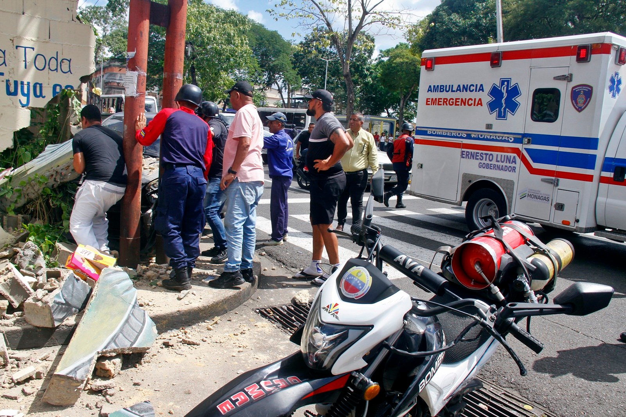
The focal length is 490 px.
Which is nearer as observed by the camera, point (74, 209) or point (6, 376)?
point (6, 376)

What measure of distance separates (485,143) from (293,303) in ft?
16.2

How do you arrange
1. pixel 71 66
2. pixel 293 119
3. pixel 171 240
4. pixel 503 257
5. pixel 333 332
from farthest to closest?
pixel 293 119
pixel 71 66
pixel 171 240
pixel 503 257
pixel 333 332

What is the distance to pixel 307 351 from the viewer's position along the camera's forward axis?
2086mm

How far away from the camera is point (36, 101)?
17.1 ft

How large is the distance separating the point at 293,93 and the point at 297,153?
4592 centimetres

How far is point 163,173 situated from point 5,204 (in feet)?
6.27

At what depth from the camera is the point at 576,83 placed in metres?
6.95

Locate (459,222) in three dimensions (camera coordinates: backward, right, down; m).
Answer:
(-9.79, 2.93, 0.29)

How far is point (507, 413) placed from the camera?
3.24m

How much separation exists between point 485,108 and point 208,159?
5.24m

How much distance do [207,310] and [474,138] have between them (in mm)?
5866

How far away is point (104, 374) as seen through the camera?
3.21 meters

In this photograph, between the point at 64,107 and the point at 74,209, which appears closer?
the point at 74,209

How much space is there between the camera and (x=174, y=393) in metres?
3.16

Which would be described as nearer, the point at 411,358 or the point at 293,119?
the point at 411,358

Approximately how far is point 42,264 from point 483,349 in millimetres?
3530

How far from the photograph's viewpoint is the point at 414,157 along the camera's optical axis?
375 inches

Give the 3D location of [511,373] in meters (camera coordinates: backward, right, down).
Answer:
(-3.75, 1.52, 1.27)

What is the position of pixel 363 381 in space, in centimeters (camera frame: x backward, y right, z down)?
(-203, 21, 72)

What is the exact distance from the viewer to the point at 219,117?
6.74m

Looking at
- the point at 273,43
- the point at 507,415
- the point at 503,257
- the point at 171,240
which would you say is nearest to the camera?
the point at 503,257

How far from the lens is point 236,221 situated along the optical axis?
457cm
